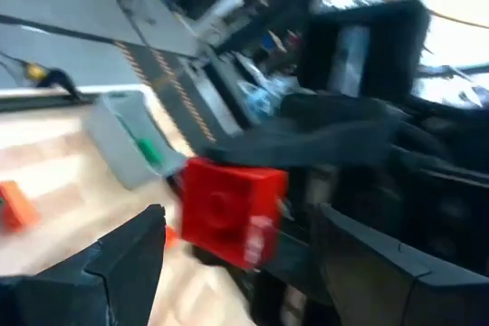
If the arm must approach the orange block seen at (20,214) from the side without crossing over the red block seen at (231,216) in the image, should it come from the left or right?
Left.
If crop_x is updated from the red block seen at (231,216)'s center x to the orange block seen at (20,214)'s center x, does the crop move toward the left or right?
Left.
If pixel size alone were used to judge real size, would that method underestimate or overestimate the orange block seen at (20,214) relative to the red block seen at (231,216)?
Underestimate.
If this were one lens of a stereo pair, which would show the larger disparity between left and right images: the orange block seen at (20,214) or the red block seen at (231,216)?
The red block.
